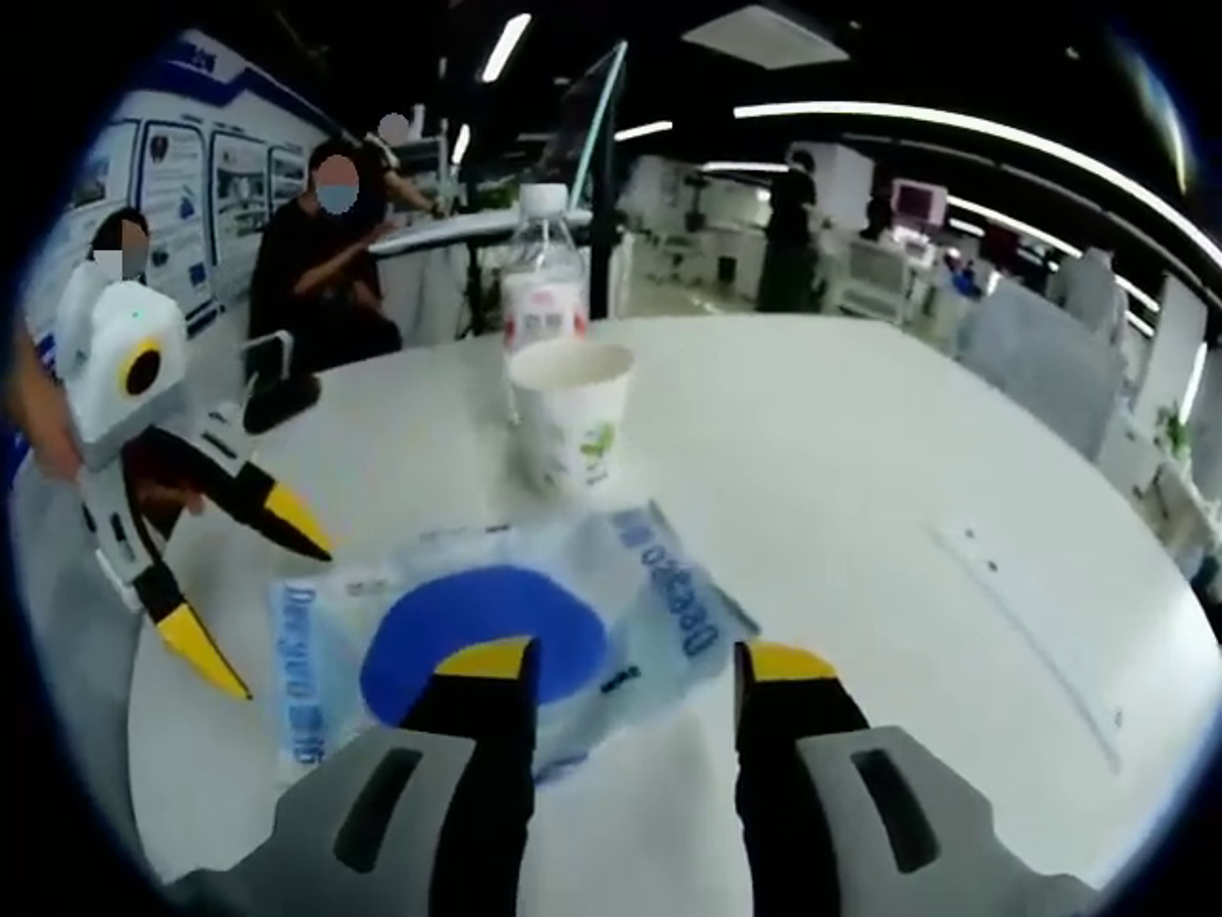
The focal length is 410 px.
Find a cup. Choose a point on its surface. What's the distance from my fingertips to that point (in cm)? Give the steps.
Where the fingertips would meet: at (663, 631), depth ≈ 12.8 cm
Cup: at (575, 363), depth ≈ 24.1 cm
Forward = object depth − fingertip depth = 24.1 − 12.8 = 11.3 cm
Right of the fingertips ≈ -4.4 cm
Down from the fingertips ≈ -11.7 cm
Distance = √(forward² + right² + down²) = √(11.3² + (-4.4)² + (-11.7)²) = 16.9 cm
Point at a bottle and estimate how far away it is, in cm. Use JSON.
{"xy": [545, 297], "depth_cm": 23.5}
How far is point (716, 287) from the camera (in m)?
4.21
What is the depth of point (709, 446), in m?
0.30
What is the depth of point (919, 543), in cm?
22.3
